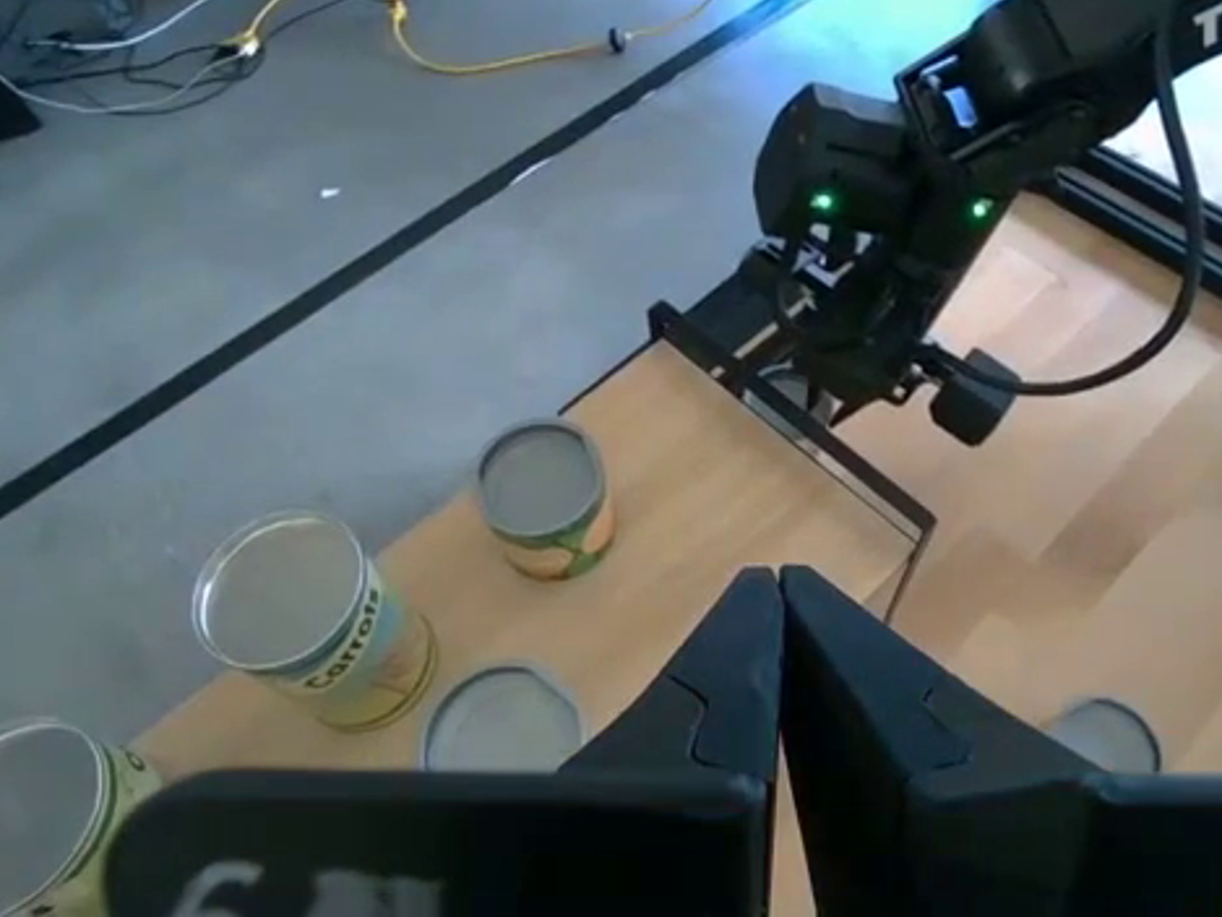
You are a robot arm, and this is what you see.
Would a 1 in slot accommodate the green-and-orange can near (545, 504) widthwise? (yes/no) No
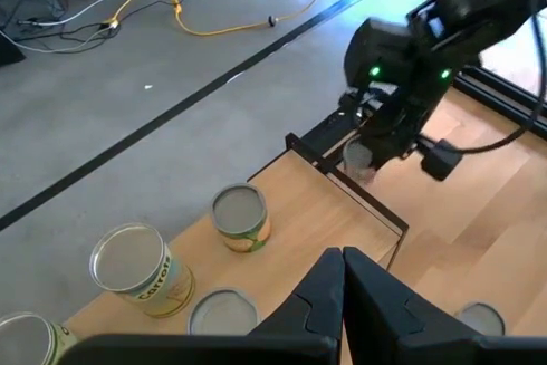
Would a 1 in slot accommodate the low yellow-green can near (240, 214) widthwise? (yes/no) No
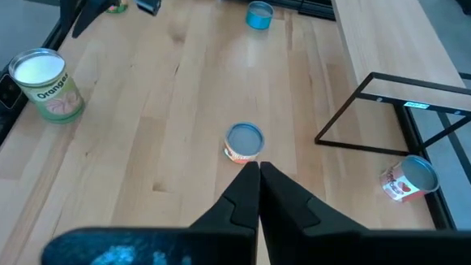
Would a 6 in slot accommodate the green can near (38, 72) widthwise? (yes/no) Yes
